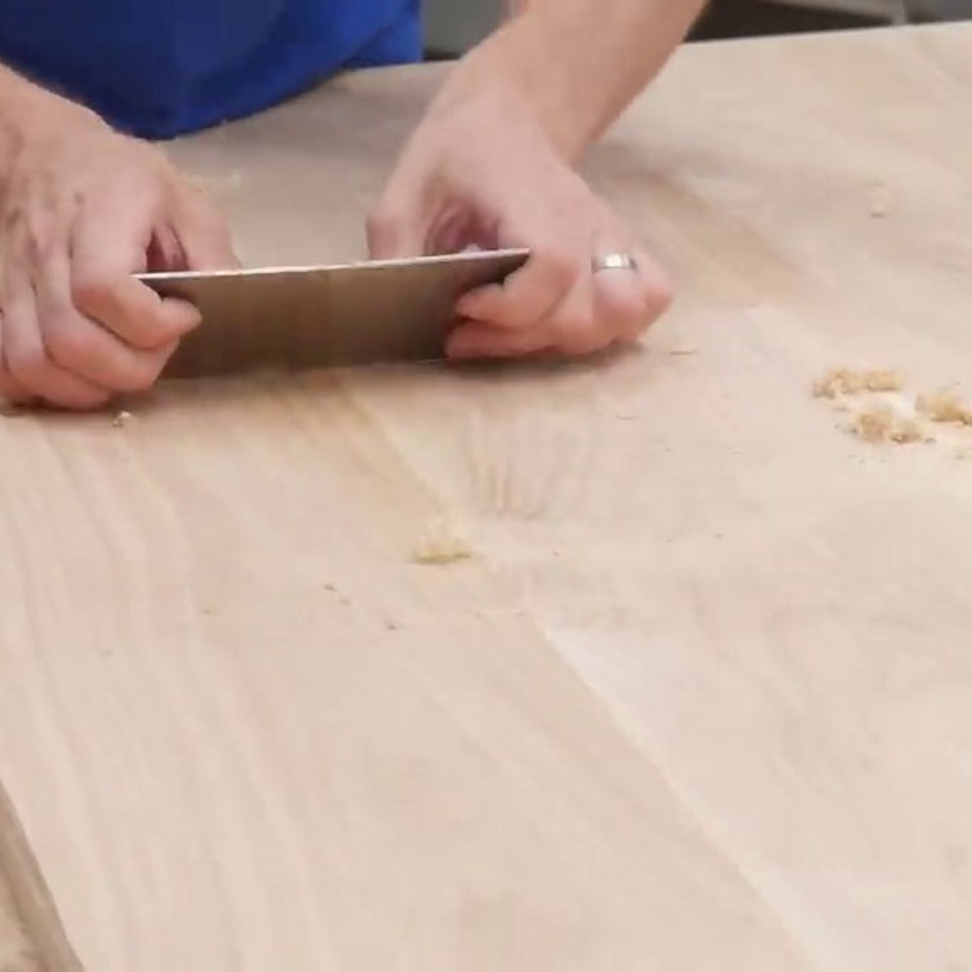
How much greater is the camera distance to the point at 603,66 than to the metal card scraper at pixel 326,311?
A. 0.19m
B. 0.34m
A

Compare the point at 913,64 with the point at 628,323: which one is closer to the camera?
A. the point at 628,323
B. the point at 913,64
A

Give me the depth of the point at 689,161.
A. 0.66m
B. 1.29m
B

